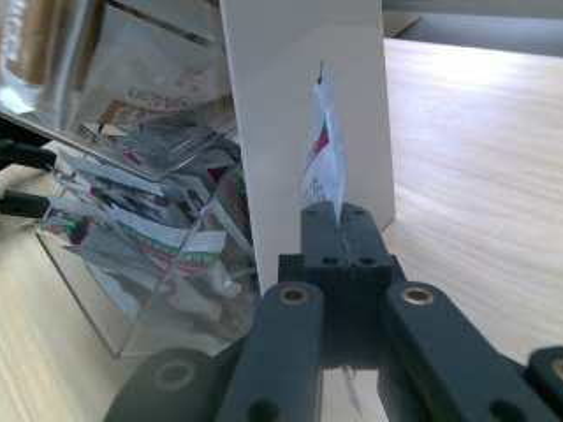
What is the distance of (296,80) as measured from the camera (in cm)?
16.1

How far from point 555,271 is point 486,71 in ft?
0.78

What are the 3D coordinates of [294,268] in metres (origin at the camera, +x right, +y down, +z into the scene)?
(0.003, 0.013, 0.089)

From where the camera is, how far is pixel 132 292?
17.8 cm

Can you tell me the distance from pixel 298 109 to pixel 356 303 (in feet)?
0.36

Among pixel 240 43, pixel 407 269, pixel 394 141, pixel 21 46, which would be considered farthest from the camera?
pixel 394 141

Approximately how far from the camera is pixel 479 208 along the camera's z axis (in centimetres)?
25.9

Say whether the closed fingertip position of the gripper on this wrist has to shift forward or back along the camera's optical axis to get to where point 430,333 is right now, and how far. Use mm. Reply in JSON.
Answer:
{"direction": "back", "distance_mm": 52}

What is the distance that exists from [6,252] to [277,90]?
13.61 inches

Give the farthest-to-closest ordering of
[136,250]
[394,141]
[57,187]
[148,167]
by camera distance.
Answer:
[57,187] → [394,141] → [136,250] → [148,167]

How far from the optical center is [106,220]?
0.20 m

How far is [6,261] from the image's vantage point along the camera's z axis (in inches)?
14.15

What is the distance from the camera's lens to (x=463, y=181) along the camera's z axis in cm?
27.9

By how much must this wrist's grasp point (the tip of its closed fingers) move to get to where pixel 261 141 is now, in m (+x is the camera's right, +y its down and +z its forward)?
(-0.022, -0.036, 0.049)

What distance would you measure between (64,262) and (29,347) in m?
0.08

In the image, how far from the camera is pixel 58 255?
0.34 meters

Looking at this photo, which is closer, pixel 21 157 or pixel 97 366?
pixel 97 366

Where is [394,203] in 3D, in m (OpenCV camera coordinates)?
(0.085, -0.006, 0.283)

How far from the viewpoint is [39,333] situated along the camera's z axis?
0.940ft

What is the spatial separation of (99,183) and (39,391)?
0.524 feet

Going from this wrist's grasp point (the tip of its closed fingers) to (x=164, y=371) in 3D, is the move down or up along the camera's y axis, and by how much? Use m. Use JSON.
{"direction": "down", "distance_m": 0.017}

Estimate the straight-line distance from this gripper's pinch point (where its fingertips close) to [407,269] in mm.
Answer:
149

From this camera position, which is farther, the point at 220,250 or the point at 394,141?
the point at 394,141

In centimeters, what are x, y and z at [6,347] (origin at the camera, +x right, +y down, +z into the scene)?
(-20.0, 9.9, 28.6)

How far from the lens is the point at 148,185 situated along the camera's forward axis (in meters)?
0.17

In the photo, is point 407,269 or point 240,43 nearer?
point 240,43

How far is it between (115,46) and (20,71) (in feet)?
0.09
